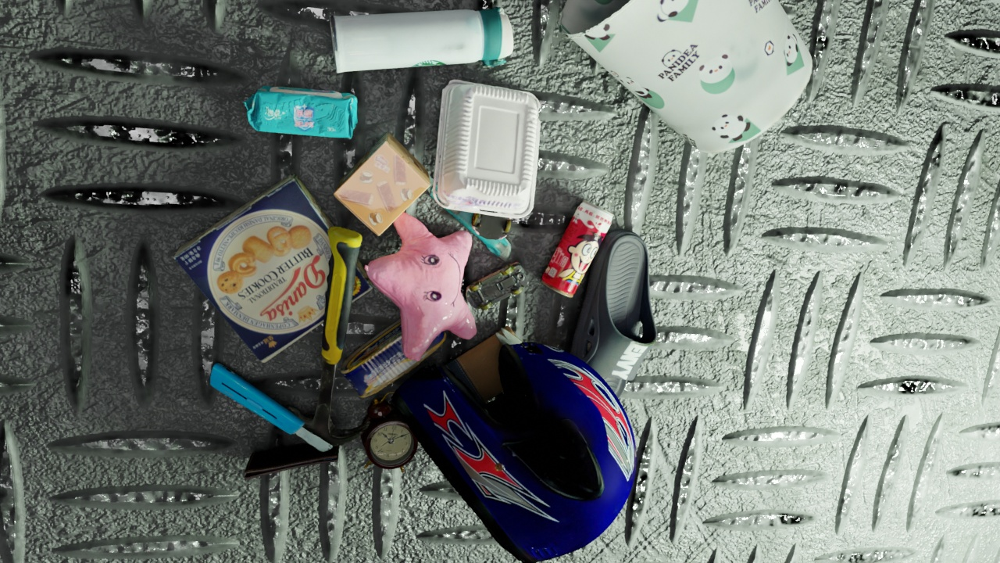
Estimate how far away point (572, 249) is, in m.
0.998
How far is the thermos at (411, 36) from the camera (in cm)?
89.6
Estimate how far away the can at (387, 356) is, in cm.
99.4
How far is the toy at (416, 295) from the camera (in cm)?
93.3
